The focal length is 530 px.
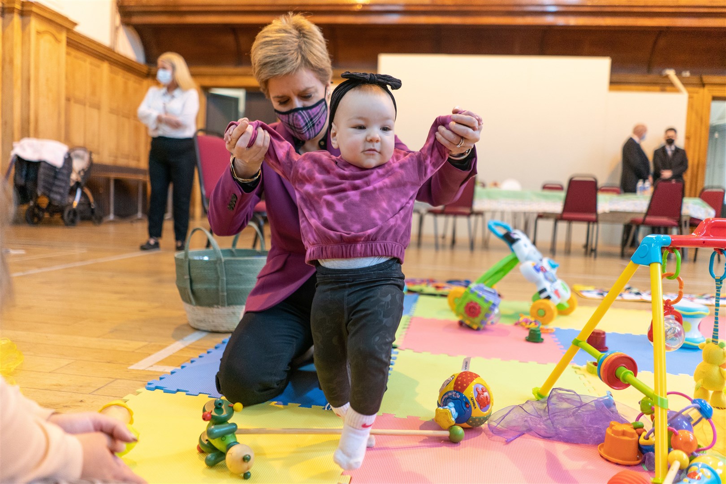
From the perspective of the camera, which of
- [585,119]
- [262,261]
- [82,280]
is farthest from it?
[585,119]

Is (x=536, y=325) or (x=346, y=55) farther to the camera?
(x=346, y=55)

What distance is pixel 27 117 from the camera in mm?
6777

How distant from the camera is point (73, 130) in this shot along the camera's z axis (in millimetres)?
7758

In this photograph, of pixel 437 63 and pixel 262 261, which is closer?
pixel 262 261

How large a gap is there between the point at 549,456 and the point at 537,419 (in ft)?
0.50

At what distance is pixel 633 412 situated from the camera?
4.70 feet

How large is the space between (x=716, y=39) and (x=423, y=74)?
4.53m

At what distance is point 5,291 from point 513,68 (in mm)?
8150

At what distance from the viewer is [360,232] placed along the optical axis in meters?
1.09

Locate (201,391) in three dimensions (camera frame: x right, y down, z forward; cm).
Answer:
(-46, 42, 151)

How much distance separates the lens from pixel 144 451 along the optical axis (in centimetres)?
117

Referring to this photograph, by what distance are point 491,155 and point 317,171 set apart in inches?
290

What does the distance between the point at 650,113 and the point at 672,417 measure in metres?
8.22

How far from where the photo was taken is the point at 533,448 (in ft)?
4.10

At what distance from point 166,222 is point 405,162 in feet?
25.9

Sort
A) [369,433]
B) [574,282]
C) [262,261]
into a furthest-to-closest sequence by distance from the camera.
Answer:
1. [574,282]
2. [262,261]
3. [369,433]

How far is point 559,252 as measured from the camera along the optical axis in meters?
6.36

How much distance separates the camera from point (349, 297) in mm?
1074

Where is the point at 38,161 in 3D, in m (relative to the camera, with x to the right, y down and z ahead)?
(-3.71, -0.92, 6.08)

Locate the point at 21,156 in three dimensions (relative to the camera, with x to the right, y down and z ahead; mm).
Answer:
(-3840, -966, 5996)

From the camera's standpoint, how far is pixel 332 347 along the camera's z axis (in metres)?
1.12

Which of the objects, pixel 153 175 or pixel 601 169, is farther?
pixel 601 169
